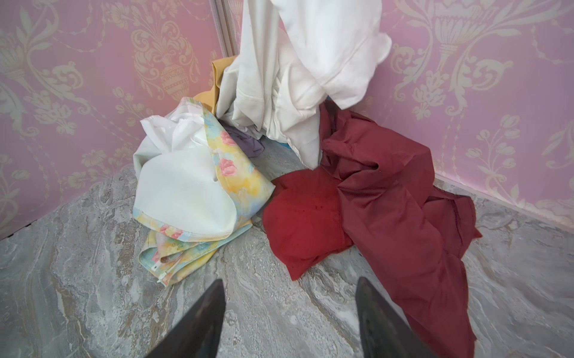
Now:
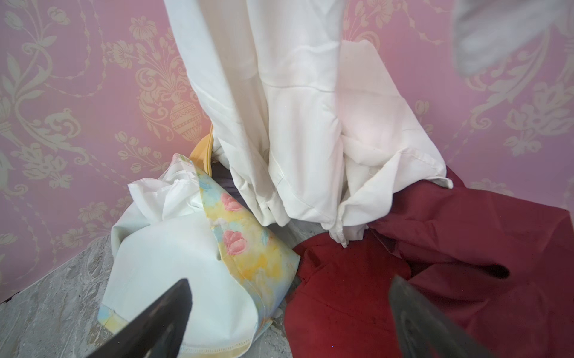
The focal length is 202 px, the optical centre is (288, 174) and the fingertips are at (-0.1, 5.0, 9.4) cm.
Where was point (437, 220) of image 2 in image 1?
[357, 143]
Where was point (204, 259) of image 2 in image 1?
[203, 181]
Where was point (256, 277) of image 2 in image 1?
[239, 192]
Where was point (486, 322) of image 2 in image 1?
[376, 204]
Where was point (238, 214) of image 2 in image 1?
[232, 147]
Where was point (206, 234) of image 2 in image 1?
[205, 163]
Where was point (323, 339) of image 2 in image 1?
[286, 219]
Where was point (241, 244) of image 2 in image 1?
[232, 169]
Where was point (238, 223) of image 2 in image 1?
[231, 154]
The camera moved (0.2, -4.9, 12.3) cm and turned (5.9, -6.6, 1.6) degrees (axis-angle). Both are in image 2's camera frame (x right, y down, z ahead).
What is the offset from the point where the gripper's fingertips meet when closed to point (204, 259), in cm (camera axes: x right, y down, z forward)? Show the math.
Same point in image 1: (203, 181)
Lens distortion: small, but non-square pixels can throw off triangulation
Depth: about 26.9 cm
Right of the camera: about -11.2 cm
Down from the camera: about 10.7 cm
Offset = (right, down, depth) - fingertips = (-11.2, 10.7, 26.9) - (-0.1, 5.0, 9.4) = (-11.1, 5.7, 17.5) cm
Would closing now pinch that exact spot? no
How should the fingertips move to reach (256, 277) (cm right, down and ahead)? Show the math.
Same point in image 1: (239, 192)
Lens distortion: small
With the camera's turn undone = (239, 192) rotated by (-5.9, 6.6, -1.6) degrees = (263, 214)
Parallax in y = 214 - 277 = -63 px
Pixels from centre = 214 - 174 = 40 px
Depth = (focal length * move down - pixels from centre * move ahead) / parallax = (202 * (-4.9) - 40 * 12.3) / (-63) = (-989.8 - 492) / (-63) = -1481.8 / (-63) = 23.5 cm
Right of the camera: about -3.6 cm
Down from the camera: about 11.3 cm
Offset = (right, down, depth) - fingertips = (-3.6, 11.3, 23.5) - (-0.1, 5.0, 9.4) = (-3.5, 6.3, 14.1) cm
Would closing now pinch that exact spot? no
